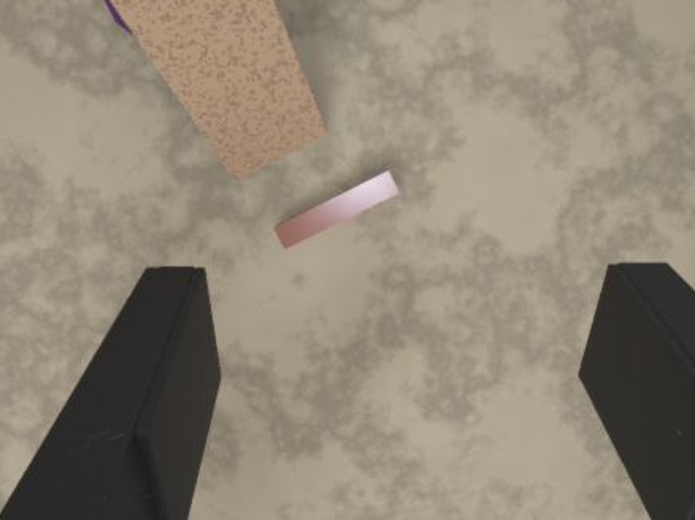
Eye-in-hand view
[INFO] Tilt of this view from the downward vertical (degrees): 8°
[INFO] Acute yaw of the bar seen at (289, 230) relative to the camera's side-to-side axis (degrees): 26°
